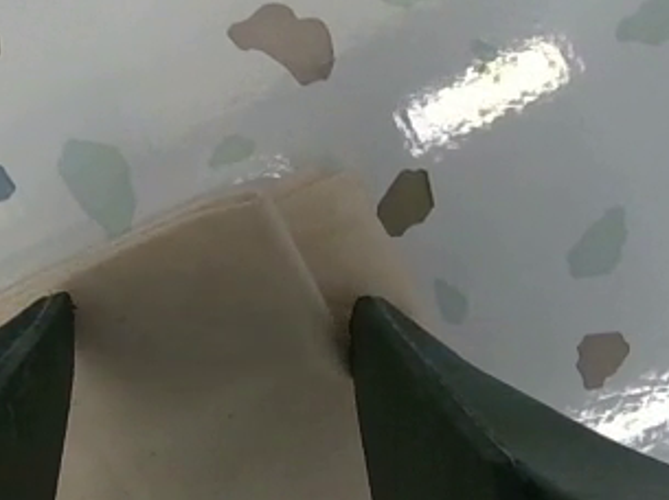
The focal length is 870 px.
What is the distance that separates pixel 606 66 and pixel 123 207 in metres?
0.09

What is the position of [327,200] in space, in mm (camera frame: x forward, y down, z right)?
(152, -9, -2)

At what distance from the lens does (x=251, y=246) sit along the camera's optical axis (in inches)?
5.83

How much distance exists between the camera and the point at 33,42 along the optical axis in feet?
0.50

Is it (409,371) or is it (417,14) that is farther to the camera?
(417,14)

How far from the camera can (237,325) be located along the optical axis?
0.15 meters

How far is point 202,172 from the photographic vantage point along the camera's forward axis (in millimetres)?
156

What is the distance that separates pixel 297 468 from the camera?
0.16 metres

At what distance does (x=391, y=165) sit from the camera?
0.16m

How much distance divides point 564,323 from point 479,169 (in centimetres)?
3.1

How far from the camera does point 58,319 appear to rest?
0.13m

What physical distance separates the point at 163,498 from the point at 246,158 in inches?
2.51

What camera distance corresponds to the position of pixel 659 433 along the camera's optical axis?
0.16 metres

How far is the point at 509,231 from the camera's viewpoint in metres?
0.16

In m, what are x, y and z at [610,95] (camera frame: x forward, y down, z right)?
(0.157, -0.027, 0.048)

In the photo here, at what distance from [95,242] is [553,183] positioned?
8.4 centimetres

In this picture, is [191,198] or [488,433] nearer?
[488,433]

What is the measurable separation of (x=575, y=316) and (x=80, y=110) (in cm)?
9.7

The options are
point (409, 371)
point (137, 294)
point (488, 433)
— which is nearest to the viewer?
point (488, 433)

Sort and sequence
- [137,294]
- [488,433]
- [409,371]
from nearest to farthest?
[488,433]
[409,371]
[137,294]

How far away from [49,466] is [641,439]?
104mm

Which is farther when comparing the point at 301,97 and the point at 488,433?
the point at 301,97

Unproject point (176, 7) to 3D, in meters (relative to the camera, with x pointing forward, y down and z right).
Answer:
(0.153, -0.044, -0.029)
